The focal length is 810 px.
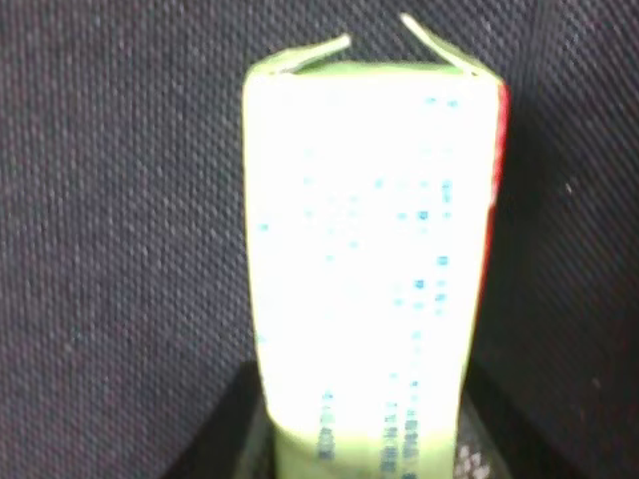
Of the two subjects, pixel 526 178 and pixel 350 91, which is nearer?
pixel 350 91

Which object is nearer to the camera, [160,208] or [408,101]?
[408,101]

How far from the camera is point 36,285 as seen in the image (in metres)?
0.167

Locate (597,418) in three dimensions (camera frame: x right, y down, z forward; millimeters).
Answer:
(63, 40, 185)

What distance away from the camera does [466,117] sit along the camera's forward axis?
0.297ft

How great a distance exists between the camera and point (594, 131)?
0.160 meters

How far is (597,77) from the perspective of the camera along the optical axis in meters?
0.156

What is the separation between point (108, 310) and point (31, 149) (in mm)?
37

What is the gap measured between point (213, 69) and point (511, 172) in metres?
0.062

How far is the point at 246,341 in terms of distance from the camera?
17.4cm

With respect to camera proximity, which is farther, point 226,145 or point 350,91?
point 226,145

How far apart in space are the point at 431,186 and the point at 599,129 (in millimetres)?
80

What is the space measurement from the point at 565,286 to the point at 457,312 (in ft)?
0.264

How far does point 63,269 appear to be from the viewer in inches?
6.53

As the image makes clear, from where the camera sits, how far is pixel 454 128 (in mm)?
91

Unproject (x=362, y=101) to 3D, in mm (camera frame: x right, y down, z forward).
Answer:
(5, -15, 90)

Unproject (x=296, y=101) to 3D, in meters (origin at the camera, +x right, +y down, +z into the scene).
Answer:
(-0.003, -0.015, 0.090)

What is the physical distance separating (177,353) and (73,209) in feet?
0.123

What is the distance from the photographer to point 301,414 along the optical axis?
4.17 inches

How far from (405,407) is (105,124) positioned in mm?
84

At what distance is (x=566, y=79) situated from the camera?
0.155 meters
